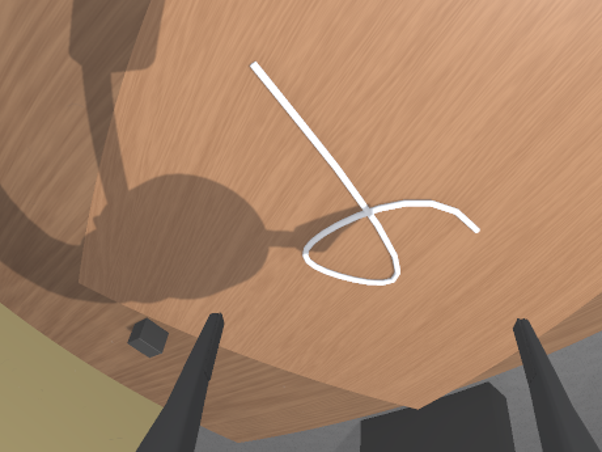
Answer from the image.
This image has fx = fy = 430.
What's the depth of the block @ 148,338 in this frame? Answer in a sentence.
From the viewpoint of this photo, the block @ 148,338 is 337 millimetres away.
between pixel 475,307 and pixel 524,417 which is further from camera
Answer in a sentence.
Of pixel 475,307 and pixel 524,417, the one farther from the camera is pixel 524,417.
Could you estimate how far pixel 122,46 is from the camera? Answer in a sentence.
In camera coordinates, pixel 122,46 has a depth of 189 millimetres.
Say whether pixel 261,241 is located less than 620 millimetres from the camera that shot this.
Yes.
